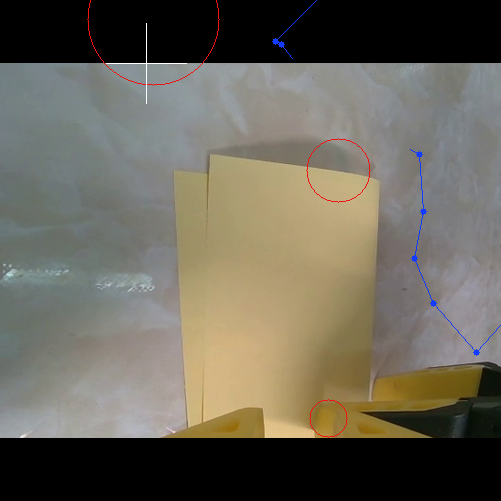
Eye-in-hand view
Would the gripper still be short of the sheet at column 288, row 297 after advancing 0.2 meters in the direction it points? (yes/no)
no
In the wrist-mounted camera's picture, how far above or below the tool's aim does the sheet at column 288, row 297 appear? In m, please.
up 0.001 meters
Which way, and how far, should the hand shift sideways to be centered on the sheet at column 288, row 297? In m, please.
left 0.005 meters
